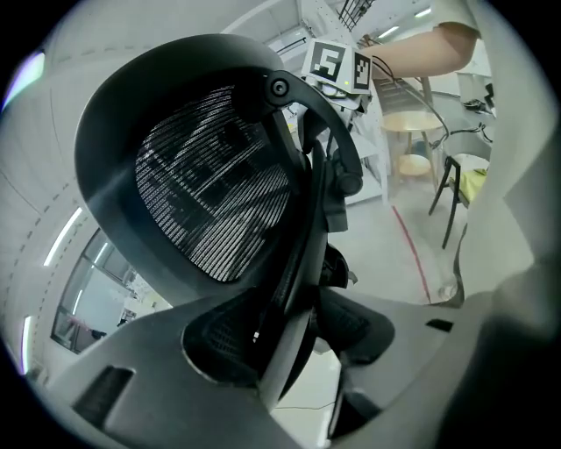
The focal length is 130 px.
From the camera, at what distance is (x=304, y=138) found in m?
0.247

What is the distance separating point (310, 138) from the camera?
248 millimetres

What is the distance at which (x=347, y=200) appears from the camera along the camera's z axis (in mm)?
1366

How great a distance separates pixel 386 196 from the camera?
43.10 inches

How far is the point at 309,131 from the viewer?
0.238 m

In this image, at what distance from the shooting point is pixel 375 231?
1088mm

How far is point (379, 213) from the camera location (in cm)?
116.2

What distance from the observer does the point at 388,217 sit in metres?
1.072

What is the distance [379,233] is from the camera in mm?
1059
